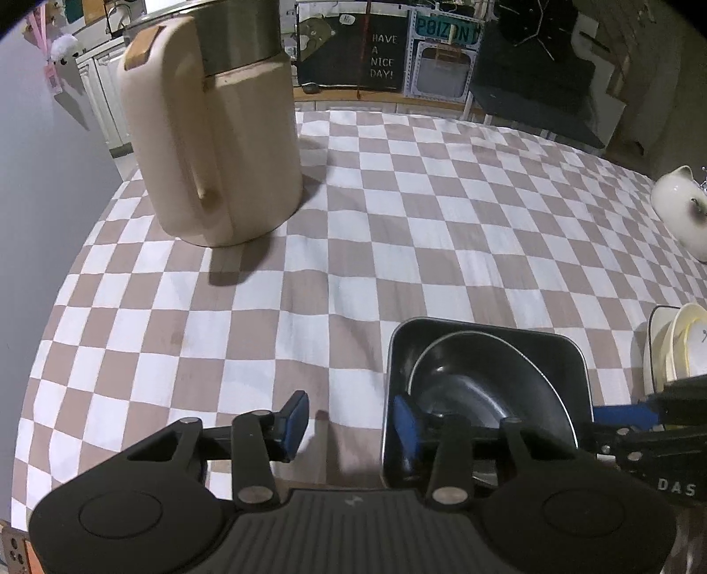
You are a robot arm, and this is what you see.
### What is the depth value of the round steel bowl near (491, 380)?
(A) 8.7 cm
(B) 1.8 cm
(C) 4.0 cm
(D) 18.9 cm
D

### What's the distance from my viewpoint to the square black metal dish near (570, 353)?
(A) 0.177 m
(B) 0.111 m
A

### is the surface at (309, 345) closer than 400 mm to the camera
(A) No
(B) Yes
B

